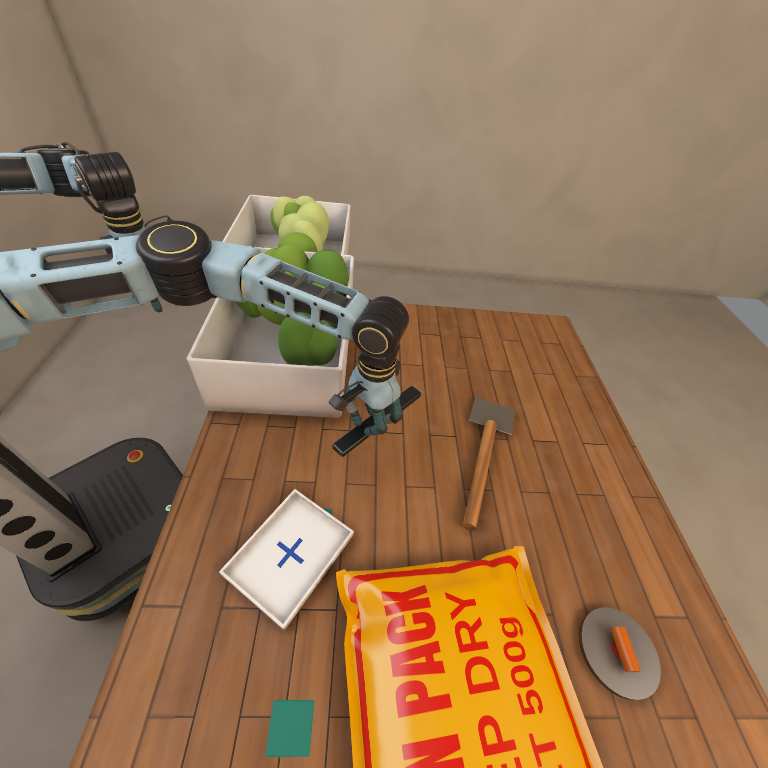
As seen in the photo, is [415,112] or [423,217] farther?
[423,217]

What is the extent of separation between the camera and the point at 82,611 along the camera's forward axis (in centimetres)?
103.5

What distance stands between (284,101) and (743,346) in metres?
3.099

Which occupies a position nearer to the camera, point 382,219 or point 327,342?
point 327,342

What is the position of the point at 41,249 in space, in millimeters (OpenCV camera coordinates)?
(-436, -171, 486)

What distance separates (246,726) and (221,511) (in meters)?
0.315

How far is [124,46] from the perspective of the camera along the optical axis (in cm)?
180.4

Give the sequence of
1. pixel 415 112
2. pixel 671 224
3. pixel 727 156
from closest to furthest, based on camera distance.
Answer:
pixel 415 112 → pixel 727 156 → pixel 671 224

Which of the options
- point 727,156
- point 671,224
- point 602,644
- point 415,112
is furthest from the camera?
point 671,224

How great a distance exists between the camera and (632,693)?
1.860 ft

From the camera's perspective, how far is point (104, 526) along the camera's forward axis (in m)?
1.112

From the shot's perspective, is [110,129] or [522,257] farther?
[522,257]

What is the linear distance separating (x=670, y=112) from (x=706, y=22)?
13.54 inches

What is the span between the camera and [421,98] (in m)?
1.954

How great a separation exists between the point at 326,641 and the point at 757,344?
3.207 m

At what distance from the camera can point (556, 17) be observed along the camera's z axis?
1732 millimetres

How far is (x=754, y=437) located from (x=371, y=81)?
8.605 ft

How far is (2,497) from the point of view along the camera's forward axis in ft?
2.592

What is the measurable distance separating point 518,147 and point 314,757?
2560 mm

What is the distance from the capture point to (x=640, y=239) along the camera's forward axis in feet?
8.254

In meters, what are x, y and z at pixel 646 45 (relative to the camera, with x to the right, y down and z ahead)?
(1.239, -1.597, 1.803)

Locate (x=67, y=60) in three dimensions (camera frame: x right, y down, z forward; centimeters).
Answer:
(-151.8, -155.2, 183.3)

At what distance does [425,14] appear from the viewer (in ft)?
5.658
